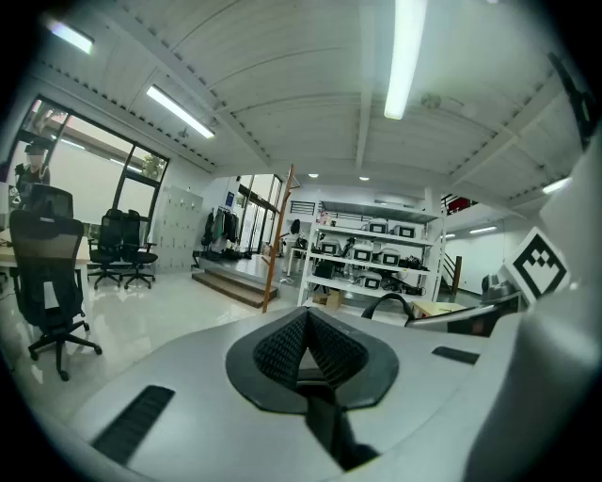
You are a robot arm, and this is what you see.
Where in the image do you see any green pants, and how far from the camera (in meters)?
I can't find the green pants in this picture.
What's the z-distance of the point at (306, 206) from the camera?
Roughly 8.33 m
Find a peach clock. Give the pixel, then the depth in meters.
This image doesn't seem to have a peach clock in it.
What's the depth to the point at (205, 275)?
Roughly 2.73 m
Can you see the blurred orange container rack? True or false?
False
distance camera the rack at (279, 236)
Roughly 1.02 m
